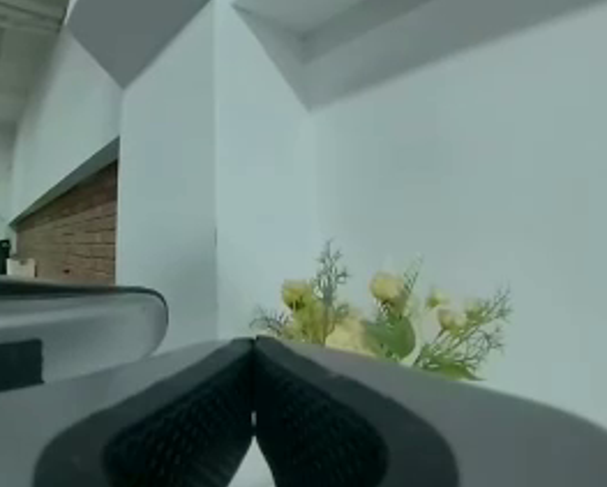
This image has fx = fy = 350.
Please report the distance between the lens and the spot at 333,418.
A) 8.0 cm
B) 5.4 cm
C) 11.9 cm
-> A
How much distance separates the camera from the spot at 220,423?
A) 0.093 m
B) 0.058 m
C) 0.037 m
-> A
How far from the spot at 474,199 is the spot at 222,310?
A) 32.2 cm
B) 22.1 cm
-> A
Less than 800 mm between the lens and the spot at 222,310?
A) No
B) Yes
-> B
